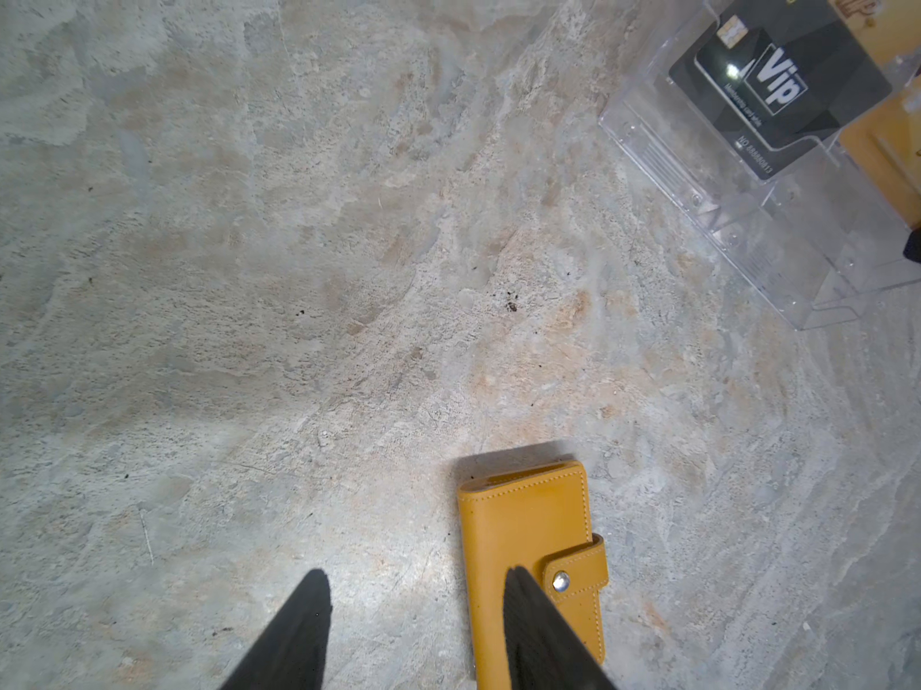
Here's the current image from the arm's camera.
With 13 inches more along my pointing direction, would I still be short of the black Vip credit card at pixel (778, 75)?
no
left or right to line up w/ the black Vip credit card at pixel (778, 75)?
right
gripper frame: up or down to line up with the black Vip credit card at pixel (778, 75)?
up
